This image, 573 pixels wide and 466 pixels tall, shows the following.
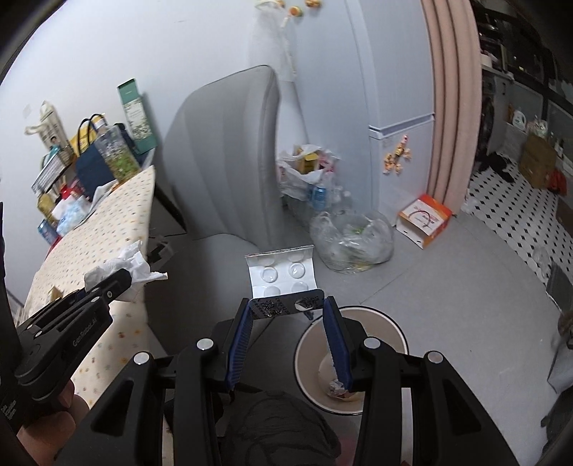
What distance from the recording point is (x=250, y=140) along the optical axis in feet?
1.056

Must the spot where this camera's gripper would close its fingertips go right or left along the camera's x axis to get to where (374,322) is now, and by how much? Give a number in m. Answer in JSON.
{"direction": "right", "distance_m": 0.200}

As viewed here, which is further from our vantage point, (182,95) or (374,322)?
(182,95)

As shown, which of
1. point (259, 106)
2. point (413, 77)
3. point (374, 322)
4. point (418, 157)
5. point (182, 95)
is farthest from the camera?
point (418, 157)

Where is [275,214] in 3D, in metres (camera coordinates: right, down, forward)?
(-0.019, -0.055, 0.383)

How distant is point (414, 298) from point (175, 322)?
35.57 inches

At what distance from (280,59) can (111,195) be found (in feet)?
3.034

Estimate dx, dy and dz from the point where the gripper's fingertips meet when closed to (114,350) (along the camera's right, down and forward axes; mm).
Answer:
(-187, 76, 33)

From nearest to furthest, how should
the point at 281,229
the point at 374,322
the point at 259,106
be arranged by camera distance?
the point at 259,106 → the point at 281,229 → the point at 374,322

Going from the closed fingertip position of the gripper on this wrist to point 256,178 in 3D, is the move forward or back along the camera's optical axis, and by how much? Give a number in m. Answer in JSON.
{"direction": "forward", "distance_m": 0.209}

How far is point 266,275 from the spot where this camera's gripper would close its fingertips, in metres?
0.025

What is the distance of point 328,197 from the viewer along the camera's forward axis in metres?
0.970

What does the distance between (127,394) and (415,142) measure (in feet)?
3.575

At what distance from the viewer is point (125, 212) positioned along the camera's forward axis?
1.212 ft

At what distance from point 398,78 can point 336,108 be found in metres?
0.302

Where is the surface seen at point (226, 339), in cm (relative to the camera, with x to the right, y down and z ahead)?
(-2.4, 3.8, 8.1)

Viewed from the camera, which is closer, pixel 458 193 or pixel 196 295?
pixel 196 295

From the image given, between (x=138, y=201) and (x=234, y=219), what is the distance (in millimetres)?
296

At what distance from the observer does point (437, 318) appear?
723 mm

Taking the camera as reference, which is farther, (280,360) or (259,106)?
(280,360)

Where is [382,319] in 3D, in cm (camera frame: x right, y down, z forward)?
(21.1, 16.2, 43.2)

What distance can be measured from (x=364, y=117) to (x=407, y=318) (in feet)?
2.631

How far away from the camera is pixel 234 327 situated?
8.8 centimetres

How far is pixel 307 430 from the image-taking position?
24.7 cm

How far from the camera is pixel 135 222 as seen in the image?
1.087 feet

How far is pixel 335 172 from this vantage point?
1.046 metres

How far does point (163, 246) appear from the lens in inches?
41.43
